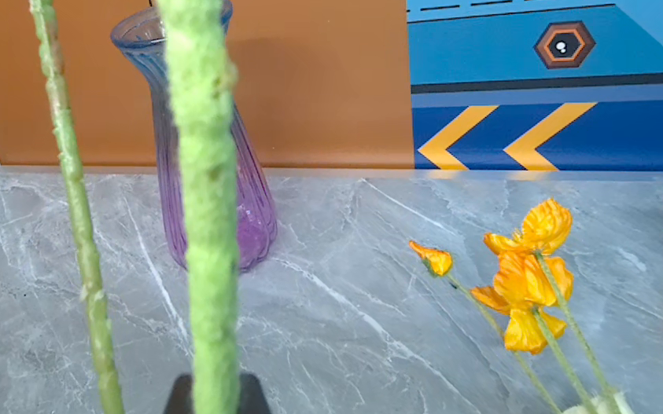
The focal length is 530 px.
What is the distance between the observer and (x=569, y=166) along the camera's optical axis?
1.971ft

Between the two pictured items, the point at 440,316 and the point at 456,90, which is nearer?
the point at 440,316

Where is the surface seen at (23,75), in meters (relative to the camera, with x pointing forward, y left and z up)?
(0.628, 0.412, 0.161)

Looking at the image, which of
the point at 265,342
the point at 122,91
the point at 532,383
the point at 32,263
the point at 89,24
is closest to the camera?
the point at 532,383

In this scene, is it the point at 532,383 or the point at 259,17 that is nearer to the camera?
the point at 532,383

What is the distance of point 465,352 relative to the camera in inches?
16.64

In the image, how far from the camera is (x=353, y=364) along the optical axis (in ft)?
1.372

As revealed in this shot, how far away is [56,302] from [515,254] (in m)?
0.388

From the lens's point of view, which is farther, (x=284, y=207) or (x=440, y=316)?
(x=284, y=207)

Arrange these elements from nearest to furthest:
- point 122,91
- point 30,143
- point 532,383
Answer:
point 532,383 → point 122,91 → point 30,143

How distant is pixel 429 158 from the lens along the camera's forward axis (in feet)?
2.031

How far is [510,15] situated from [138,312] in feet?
1.392

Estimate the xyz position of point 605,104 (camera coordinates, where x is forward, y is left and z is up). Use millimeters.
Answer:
(558, -251, 98)

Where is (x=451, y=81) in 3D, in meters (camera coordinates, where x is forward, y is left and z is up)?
(0.563, -0.117, 0.123)

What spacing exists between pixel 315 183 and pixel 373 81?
0.120m

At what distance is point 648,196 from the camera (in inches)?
21.01

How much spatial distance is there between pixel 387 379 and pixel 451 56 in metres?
0.297

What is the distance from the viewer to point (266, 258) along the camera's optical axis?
50.5 centimetres

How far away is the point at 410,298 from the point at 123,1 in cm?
41.8

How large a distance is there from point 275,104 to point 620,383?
375 mm

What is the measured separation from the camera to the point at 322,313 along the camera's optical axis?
1.489 ft

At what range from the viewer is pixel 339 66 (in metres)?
0.567

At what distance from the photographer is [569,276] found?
363 mm
